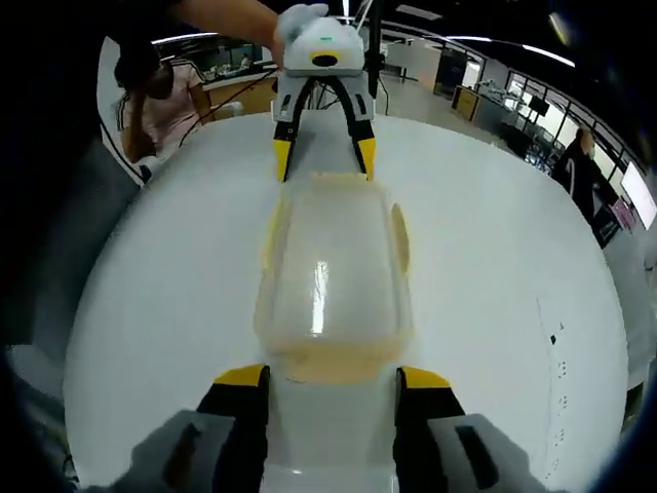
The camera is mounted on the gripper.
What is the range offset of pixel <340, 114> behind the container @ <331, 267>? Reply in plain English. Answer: That's about 8.6 in.
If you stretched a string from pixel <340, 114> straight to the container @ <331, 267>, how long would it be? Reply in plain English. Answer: It comes to 15.6 in.
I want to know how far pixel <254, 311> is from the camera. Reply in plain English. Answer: I'd estimate 5.9 in.
